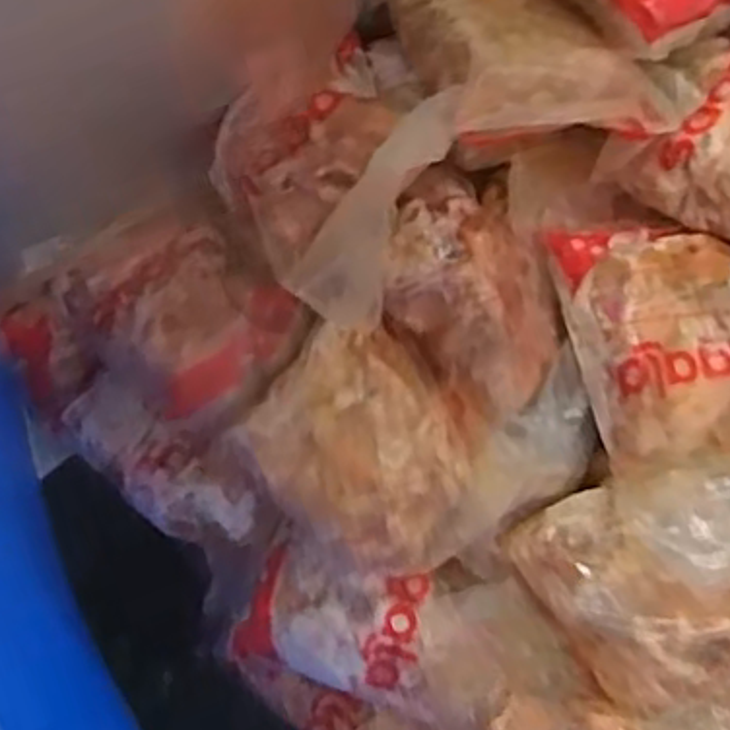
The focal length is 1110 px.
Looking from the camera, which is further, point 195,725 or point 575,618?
point 195,725

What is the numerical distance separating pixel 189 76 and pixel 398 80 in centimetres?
18.5

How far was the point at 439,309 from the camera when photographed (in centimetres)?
83.6

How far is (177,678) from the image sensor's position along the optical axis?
101.7 centimetres

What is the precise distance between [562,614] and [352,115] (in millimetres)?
417

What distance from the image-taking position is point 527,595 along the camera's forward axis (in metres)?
0.878

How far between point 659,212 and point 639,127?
97 mm

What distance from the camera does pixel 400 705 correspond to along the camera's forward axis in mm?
887

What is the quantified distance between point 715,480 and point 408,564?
235 millimetres

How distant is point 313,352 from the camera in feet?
2.712

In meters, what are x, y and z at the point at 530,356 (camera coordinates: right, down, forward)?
(0.125, -0.007, 0.855)

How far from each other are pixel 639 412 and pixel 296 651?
0.321m

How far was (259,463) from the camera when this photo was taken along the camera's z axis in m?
0.830

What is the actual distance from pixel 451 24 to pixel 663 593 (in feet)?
1.481

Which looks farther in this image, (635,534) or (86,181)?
(86,181)

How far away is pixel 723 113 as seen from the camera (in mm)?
849

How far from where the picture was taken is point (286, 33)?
1.777ft

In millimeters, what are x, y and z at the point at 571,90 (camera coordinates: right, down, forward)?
(150, -201, 823)

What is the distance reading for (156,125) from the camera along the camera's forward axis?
0.964 metres

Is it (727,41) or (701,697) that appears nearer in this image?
(701,697)

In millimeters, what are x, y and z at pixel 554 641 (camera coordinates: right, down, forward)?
(146, 215, 878)
